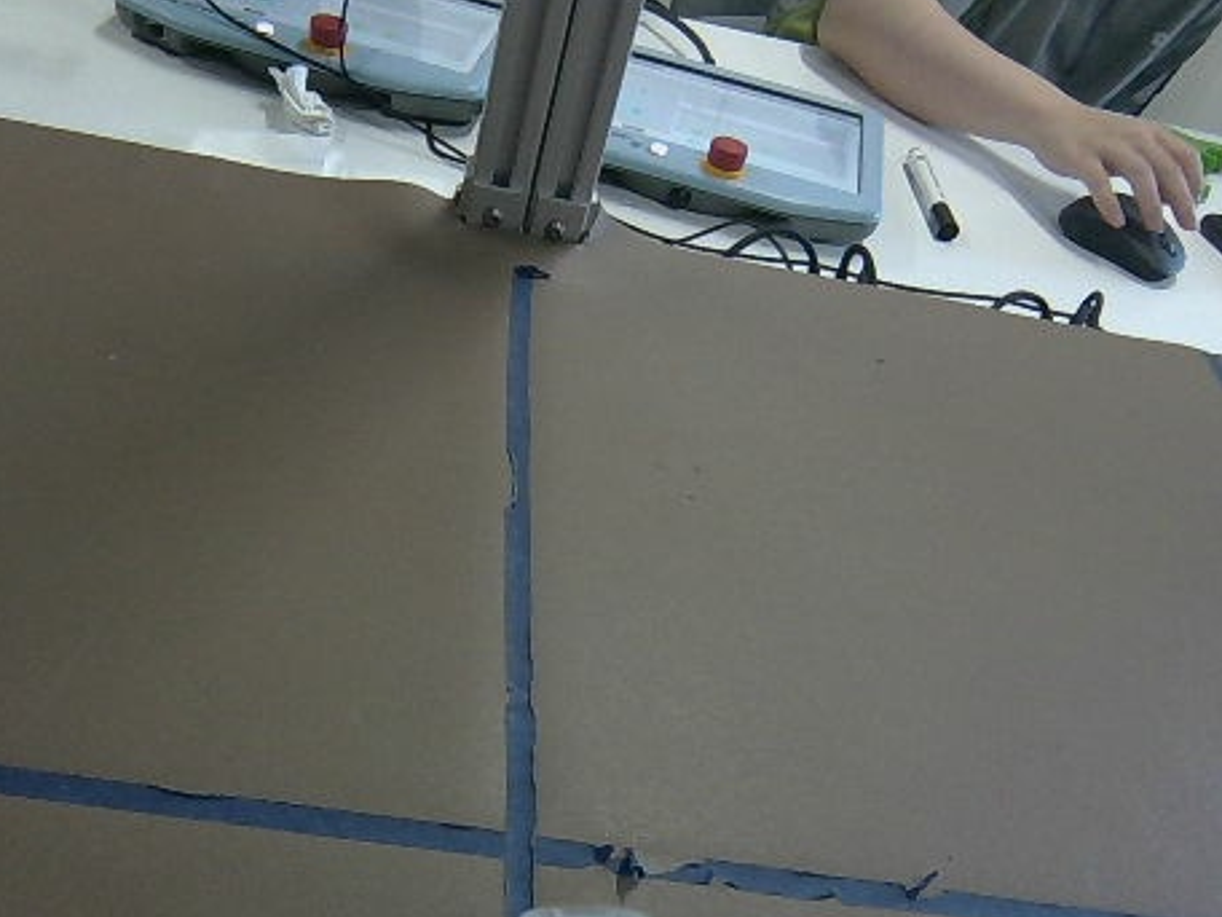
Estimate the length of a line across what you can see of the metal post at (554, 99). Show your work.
Real size ~ 6.1 cm
Opposite edges: (489, 85), (615, 112)
Apparent size = sqrt((615 - 489)**2 + (112 - 85)**2) = 129 px
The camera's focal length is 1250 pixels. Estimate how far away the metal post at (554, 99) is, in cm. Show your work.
Depth = focal length * real size / apparent size = 1250 * 6.1 / 129 = 59.1 cm
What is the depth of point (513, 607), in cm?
45.4
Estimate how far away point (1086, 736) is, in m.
0.466
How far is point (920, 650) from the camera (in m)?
0.482
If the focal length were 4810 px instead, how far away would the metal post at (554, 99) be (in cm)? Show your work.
Depth = focal length * real size / apparent size = 4810 * 6.1 / 129 = 227.4 cm
